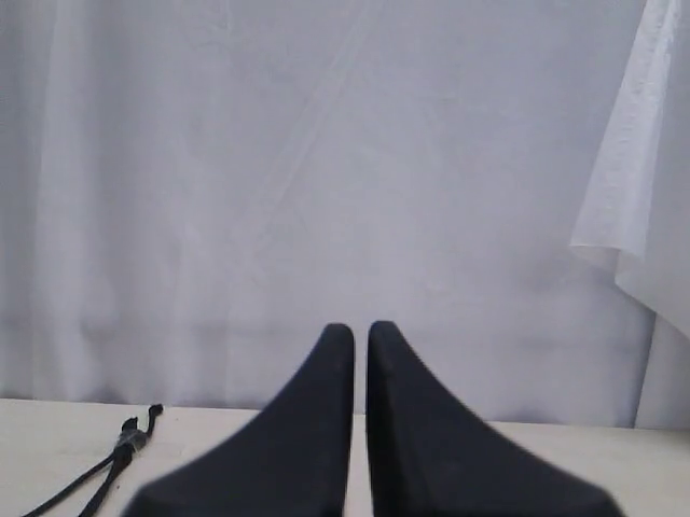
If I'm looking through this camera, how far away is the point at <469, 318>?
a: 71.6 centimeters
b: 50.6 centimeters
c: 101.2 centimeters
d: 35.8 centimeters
a
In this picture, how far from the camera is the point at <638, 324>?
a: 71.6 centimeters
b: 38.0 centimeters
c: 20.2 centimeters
a
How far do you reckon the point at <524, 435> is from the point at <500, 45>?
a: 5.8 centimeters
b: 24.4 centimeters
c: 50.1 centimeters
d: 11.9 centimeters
c
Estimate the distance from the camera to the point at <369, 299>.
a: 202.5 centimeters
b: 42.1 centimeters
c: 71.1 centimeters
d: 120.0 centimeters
c
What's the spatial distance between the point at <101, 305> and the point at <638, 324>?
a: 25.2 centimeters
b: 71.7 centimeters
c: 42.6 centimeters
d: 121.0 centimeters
b
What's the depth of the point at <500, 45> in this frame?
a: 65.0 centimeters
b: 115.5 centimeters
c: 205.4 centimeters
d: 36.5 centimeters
a
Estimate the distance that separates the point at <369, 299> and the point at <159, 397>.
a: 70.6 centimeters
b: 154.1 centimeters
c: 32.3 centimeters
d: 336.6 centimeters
c
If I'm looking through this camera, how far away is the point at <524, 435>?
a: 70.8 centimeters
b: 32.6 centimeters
a
